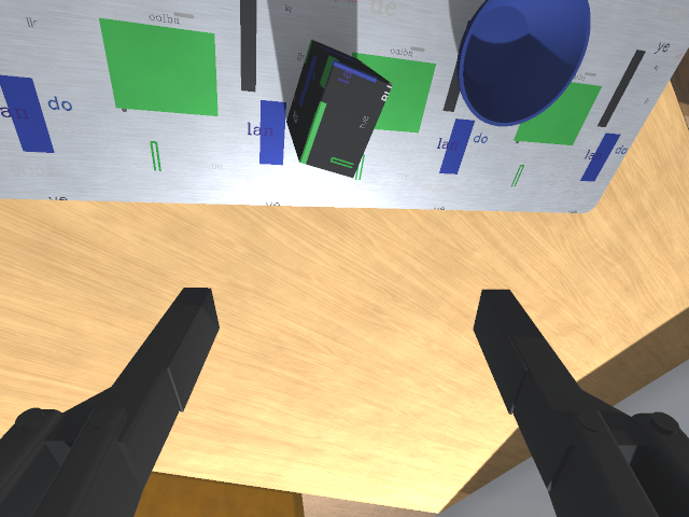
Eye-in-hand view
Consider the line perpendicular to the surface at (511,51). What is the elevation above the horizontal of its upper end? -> 90°
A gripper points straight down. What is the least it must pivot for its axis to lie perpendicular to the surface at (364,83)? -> 0°
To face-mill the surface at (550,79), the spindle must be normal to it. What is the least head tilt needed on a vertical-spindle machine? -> 66°
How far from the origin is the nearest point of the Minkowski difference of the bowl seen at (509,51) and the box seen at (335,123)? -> 6.2 cm
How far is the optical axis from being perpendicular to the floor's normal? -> 51°
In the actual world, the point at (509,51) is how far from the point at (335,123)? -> 17.7 cm
